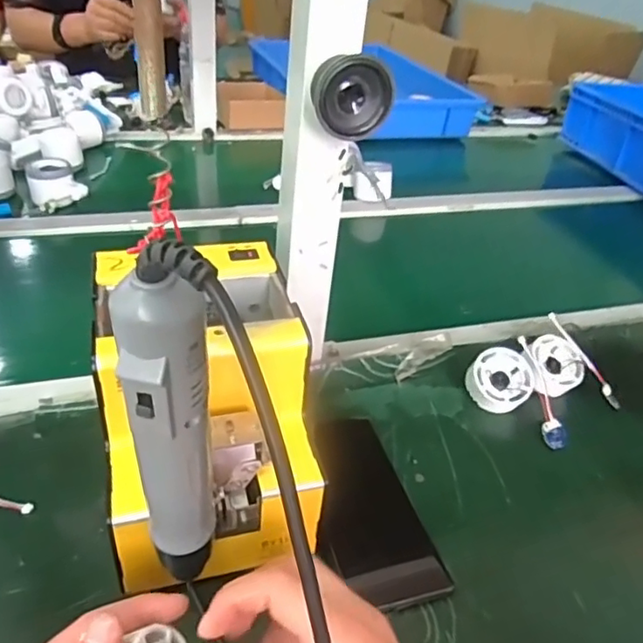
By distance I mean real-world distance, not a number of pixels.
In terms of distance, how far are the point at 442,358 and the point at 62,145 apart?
2.263 ft

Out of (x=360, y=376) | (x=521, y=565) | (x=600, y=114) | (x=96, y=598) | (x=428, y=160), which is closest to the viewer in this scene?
(x=96, y=598)

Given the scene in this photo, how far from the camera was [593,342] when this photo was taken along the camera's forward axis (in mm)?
622

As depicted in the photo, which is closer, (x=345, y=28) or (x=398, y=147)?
(x=345, y=28)

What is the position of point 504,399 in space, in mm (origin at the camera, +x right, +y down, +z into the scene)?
(162, 69, 521)

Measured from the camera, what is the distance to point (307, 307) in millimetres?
505

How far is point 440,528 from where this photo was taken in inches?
16.61

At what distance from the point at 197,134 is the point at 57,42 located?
1.832ft

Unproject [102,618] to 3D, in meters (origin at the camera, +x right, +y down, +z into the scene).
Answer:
(-0.096, 0.131, 0.259)

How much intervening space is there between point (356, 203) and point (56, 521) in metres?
0.649

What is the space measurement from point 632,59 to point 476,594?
2.397 meters

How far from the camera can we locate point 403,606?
0.377 meters

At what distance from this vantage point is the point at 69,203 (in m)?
0.810

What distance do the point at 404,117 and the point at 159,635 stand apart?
1074 millimetres

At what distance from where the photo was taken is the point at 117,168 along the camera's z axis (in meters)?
1.064

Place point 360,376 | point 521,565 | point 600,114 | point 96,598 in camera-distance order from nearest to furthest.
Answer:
point 96,598, point 521,565, point 360,376, point 600,114

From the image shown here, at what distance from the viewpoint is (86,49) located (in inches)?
54.54

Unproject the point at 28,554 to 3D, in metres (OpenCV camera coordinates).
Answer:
(-0.187, 0.149, 0.377)

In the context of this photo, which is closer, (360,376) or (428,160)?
(360,376)

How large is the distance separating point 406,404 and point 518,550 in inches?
6.15

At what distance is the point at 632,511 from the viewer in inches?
17.96

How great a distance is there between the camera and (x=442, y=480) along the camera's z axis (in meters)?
0.464

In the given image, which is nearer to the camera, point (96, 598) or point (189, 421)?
point (189, 421)
